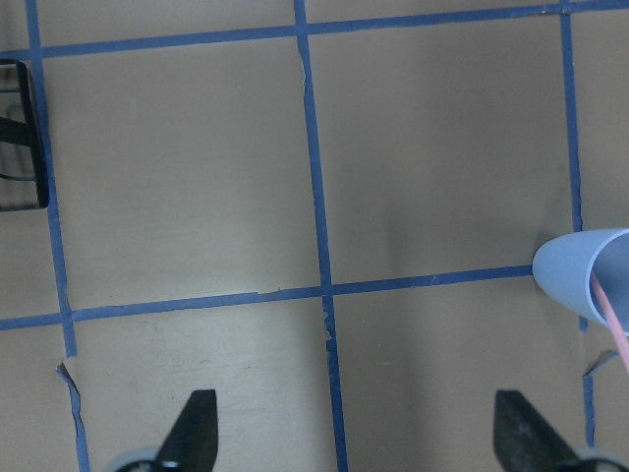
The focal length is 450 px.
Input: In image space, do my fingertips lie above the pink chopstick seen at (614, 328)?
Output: No.
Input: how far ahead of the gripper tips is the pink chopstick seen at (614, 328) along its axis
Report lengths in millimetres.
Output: Along the tool axis, the pink chopstick seen at (614, 328) sits beyond the tool tip by 175 millimetres.
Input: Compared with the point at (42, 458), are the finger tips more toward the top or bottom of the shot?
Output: The finger tips are closer to the top edge than the point at (42, 458).
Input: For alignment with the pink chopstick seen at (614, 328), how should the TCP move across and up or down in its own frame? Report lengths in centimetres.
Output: The alignment correction needed for the pink chopstick seen at (614, 328) in the gripper's frame is 20.9 centimetres to the right and 2.9 centimetres down.
